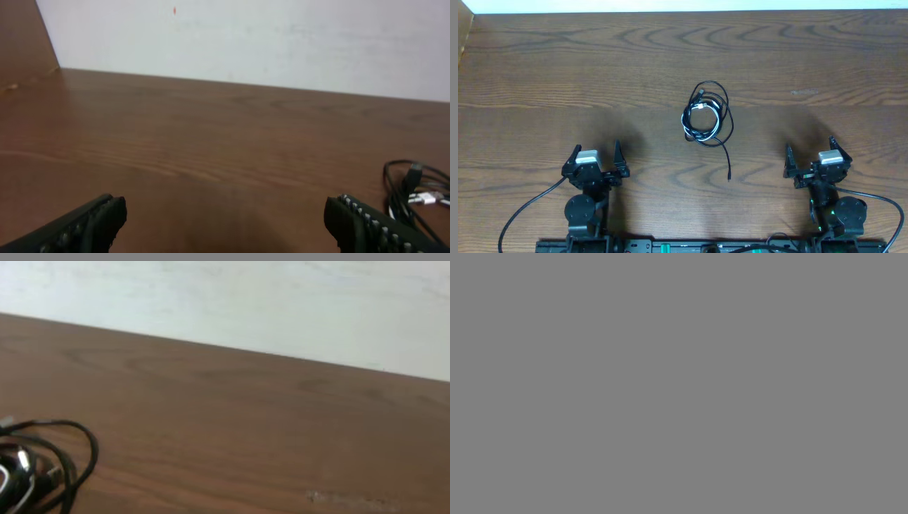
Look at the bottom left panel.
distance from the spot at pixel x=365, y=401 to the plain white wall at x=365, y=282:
17.1 centimetres
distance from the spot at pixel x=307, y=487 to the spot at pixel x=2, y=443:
27.3 centimetres
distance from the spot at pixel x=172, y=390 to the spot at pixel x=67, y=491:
19.8 centimetres
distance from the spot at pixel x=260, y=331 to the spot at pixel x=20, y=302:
39.5 centimetres
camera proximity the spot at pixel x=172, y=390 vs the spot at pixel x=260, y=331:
The spot at pixel x=172, y=390
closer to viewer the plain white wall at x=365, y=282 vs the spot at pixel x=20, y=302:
The plain white wall at x=365, y=282
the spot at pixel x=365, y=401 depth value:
50.4 centimetres
